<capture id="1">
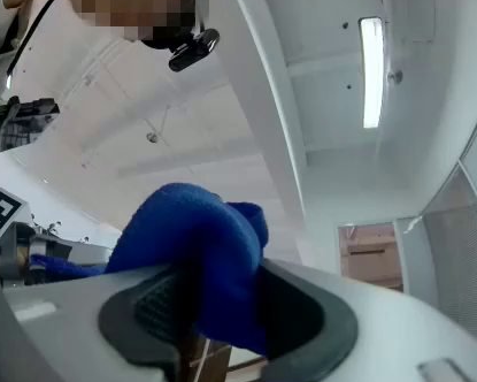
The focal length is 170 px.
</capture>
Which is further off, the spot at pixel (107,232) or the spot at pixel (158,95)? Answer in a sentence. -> Between the spot at pixel (107,232) and the spot at pixel (158,95), the more distant from the lens is the spot at pixel (107,232).
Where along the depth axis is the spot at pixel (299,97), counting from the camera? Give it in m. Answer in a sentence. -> From the look of it, the spot at pixel (299,97) is 2.44 metres from the camera.
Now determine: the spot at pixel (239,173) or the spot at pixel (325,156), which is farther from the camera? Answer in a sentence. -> Between the spot at pixel (239,173) and the spot at pixel (325,156), the more distant from the lens is the spot at pixel (239,173).
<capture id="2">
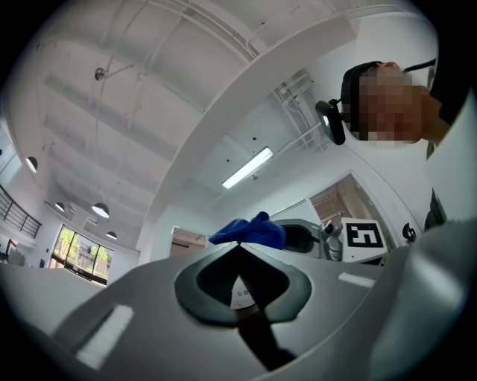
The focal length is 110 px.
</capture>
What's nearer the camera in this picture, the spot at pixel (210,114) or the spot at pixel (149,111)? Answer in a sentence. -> When the spot at pixel (210,114) and the spot at pixel (149,111) are compared by distance to the camera, the closer is the spot at pixel (210,114).
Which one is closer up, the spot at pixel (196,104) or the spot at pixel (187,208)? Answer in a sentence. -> Between the spot at pixel (196,104) and the spot at pixel (187,208), the one more in the foreground is the spot at pixel (196,104).
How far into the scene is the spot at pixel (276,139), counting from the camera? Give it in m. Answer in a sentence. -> Relative to the camera, the spot at pixel (276,139) sits at a depth of 2.55 metres.
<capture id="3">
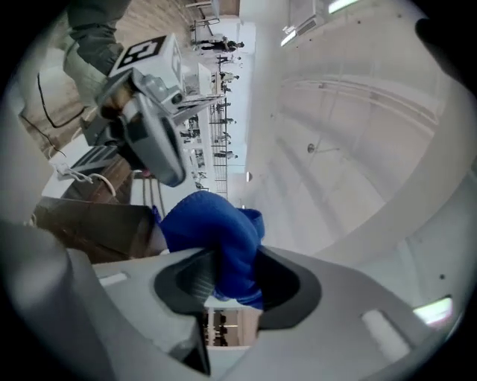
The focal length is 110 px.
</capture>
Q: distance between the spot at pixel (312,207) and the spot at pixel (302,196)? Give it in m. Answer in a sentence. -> The distance separating the spot at pixel (312,207) and the spot at pixel (302,196) is roughly 0.56 metres.
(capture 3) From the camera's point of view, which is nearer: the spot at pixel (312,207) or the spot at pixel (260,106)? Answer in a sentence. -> Of the spot at pixel (312,207) and the spot at pixel (260,106), nearest the camera position is the spot at pixel (312,207).
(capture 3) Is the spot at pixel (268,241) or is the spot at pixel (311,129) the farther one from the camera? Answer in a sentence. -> Of the spot at pixel (268,241) and the spot at pixel (311,129), the one with the larger depth is the spot at pixel (268,241).
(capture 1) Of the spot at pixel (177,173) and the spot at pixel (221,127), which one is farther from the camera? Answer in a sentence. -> In terms of distance to the camera, between the spot at pixel (221,127) and the spot at pixel (177,173) the larger belongs to the spot at pixel (177,173).
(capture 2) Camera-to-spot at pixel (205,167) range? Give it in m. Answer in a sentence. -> The spot at pixel (205,167) lies at roughly 3.09 metres from the camera.
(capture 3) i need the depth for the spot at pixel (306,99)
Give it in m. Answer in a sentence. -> The spot at pixel (306,99) sits 2.71 metres from the camera.
